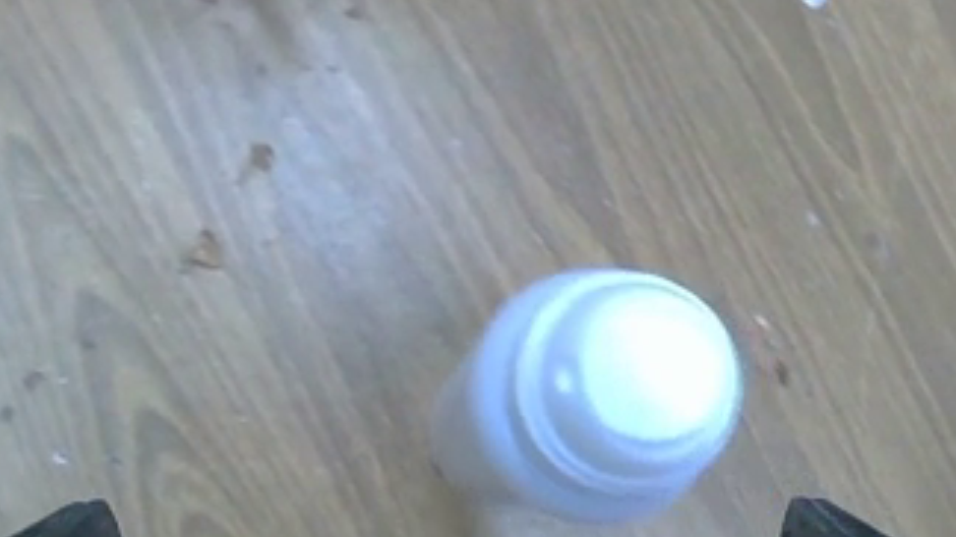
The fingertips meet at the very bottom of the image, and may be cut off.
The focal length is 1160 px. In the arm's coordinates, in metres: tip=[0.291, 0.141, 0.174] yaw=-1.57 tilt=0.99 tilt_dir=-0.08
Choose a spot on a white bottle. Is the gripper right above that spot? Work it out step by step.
White bottle: pixel (597, 390)
Going straight down, the gripper lands at: (394, 518)
Error right in the picture ≈ 0.022 m
Error up in the picture ≈ 0.018 m
Picture right, in the arm's axes = (cos(yaw), sin(yaw)) = (cos(-1.57), sin(-1.57)) = (0.001, -1.000)
Picture up, in the arm's axes = (-sin(yaw), cos(yaw)) = (1.000, 0.001)
Move = error right * picture right + error up * picture up = 0.022 * (0.001, -1.000) + 0.018 * (1.000, 0.001) = (0.018, -0.022) m
Target = tip + move = (0.291, 0.141) + (0.018, -0.022) = (0.309, 0.119) m
Length of the move = sqrt(0.018^2 + (-0.022)^2) = 0.028 m
Lined up (within 0.02 m)? 0.028 >= 0.02, so no
